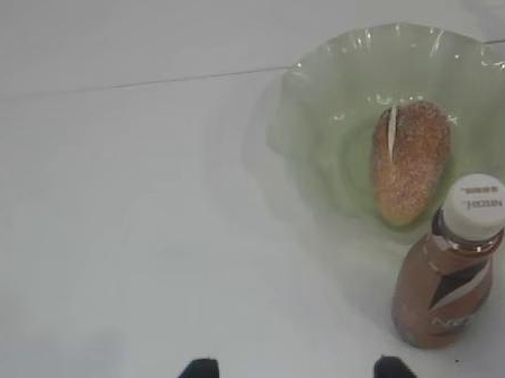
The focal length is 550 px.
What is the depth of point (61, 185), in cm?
50.8
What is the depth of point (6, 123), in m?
0.549
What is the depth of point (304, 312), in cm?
43.1
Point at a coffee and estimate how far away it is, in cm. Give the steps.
Pixel: (452, 271)
Opposite edges: (420, 239), (491, 286)
Size in pixels = √((491 - 420)² + (286 - 239)²) = 85 px
True size ≈ 5.3 cm
Depth = focal length · true size / size in pixels = 550 · 5.3 / 85 = 34.3 cm
